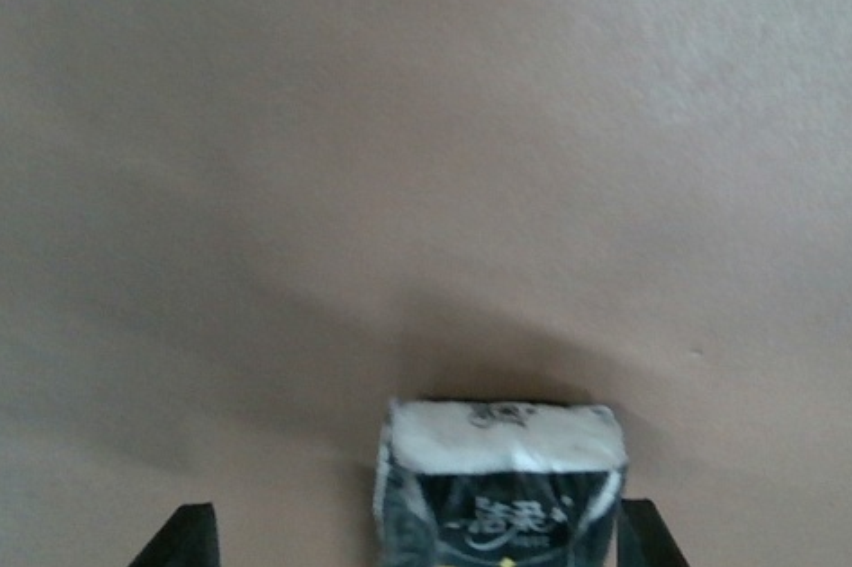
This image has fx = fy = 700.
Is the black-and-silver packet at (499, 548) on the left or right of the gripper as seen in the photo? Right
